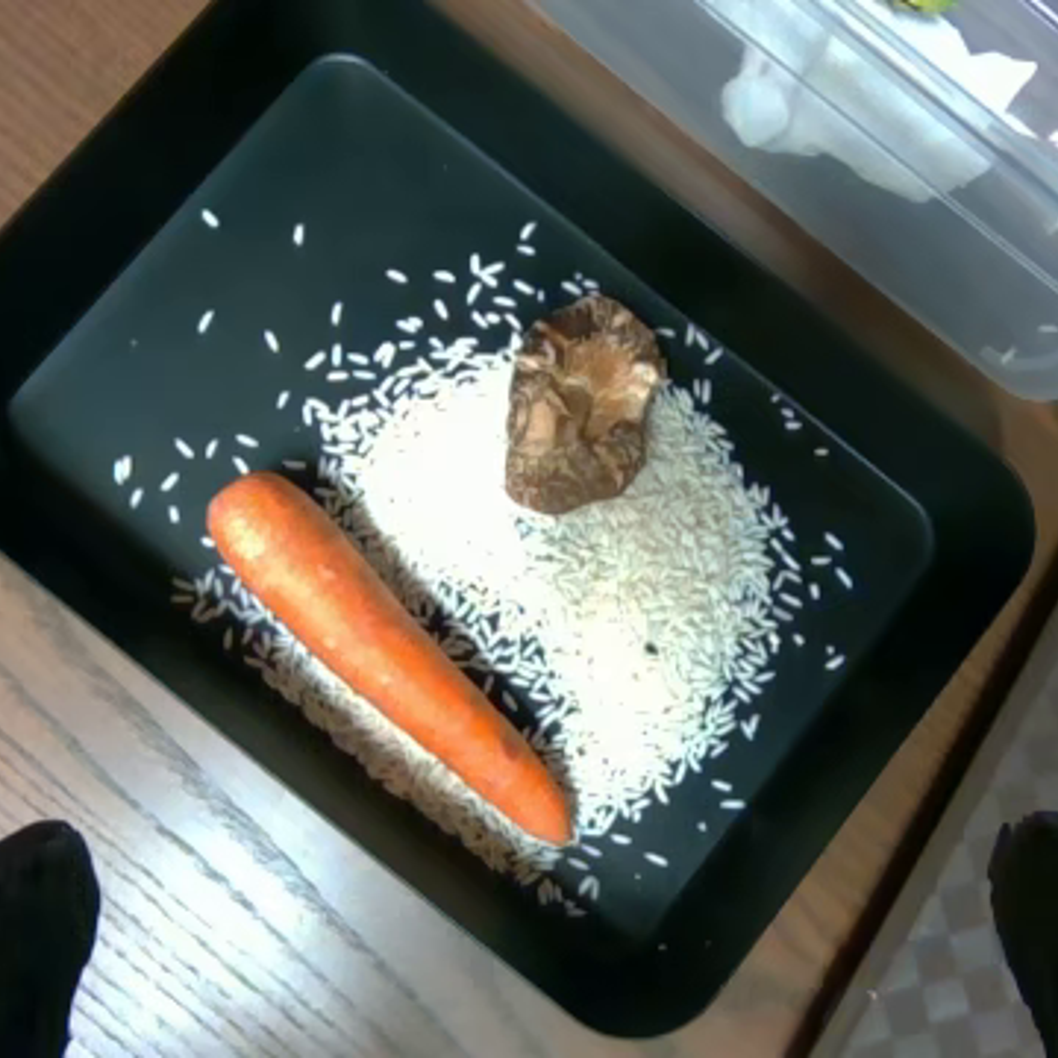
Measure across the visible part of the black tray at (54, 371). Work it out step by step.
Physical span ≈ 27.2 cm
Opposite edges: (72, 163), (857, 795)
Apparent span = √((857 − 72)² + (795 − 163)²) = 1008 px
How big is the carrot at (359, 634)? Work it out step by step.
Physical span ≈ 12.9 cm
Opposite edges: (231, 487), (538, 839)
Apparent span = √((538 − 231)² + (839 − 487)²) = 467 px
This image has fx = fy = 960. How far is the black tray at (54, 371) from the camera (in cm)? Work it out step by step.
Distance = focal length × physical span ÷ apparent span = 960 × 27.2 ÷ 1008 = 25.9 cm
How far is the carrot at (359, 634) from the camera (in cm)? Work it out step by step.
Distance = focal length × physical span ÷ apparent span = 960 × 12.9 ÷ 467 = 26.5 cm
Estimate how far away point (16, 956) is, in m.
0.081
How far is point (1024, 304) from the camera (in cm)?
25.8
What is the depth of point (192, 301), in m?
0.288
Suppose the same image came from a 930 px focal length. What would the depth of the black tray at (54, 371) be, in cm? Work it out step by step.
Distance = focal length × physical span ÷ apparent span = 930 × 27.2 ÷ 1008 = 25.1 cm
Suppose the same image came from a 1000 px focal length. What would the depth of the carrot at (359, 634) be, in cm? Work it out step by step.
Distance = focal length × physical span ÷ apparent span = 1000 × 12.9 ÷ 467 = 27.6 cm
